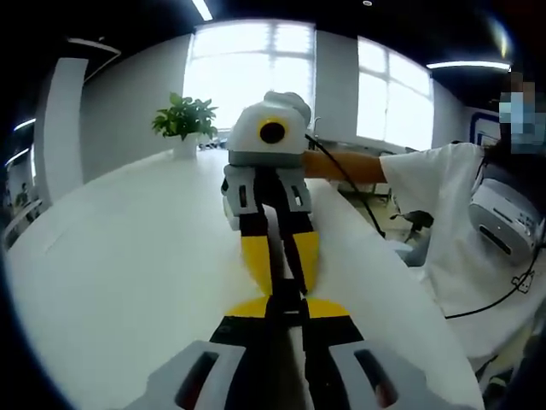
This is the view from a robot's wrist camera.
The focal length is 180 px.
Operator: How far would I have to move to get from the black buckle at (287, 295) to the point at (435, 190) in a straight line (millimetres)? Reply in plain English.
Robot: Around 322 mm.
Operator: If you measured from the camera, would the point at (231, 343) or the black buckle at (287, 295) be closer? Reply in plain English.
Robot: I'd say the point at (231, 343).
Operator: the point at (295, 238) or the point at (196, 163) nearer to camera
Reply in plain English.
Robot: I'd say the point at (295, 238).
Operator: How far are the point at (295, 238) and the point at (231, 343) from each other (millimetres)? Reply in plain English.
Robot: Looks like 108 mm.
Operator: Is the point at (301, 180) nearer to the camera than the point at (361, 296), or the other way round? Reply in plain English.
Robot: The point at (361, 296).
Operator: Compare the point at (351, 314) with the point at (435, 190): which one is closer to the camera? Reply in plain English.
Robot: The point at (351, 314) is closer to the camera.
